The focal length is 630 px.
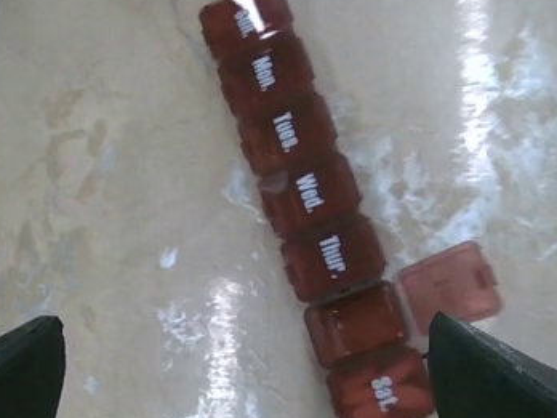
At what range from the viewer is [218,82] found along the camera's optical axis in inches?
12.07

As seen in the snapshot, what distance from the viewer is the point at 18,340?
119 mm

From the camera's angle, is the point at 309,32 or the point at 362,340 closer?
the point at 362,340

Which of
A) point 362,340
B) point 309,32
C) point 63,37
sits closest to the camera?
point 362,340

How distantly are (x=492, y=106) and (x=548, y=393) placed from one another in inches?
8.10

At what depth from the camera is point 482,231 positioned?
0.270 m

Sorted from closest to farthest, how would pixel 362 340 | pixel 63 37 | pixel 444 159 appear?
1. pixel 362 340
2. pixel 444 159
3. pixel 63 37

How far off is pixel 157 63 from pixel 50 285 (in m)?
0.122

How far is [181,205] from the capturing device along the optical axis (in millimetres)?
298

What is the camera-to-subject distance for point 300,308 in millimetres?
278

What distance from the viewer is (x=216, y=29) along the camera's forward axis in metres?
0.287

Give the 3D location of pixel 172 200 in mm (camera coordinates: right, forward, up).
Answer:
(-51, 299, 4)

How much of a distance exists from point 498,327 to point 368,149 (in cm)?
9.4

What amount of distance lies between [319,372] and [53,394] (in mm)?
154

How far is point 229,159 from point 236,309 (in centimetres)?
7.0

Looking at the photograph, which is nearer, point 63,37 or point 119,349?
point 119,349

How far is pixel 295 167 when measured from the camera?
0.873 feet

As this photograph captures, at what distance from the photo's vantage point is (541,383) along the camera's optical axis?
3.88 inches

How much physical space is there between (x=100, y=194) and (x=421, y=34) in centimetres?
16.8

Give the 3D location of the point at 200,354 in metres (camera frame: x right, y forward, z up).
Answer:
(-0.035, 0.282, -0.066)

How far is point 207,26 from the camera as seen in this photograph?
11.35 inches

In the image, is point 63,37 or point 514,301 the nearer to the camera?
point 514,301

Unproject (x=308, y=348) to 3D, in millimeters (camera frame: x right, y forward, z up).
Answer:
(13, 274, -61)
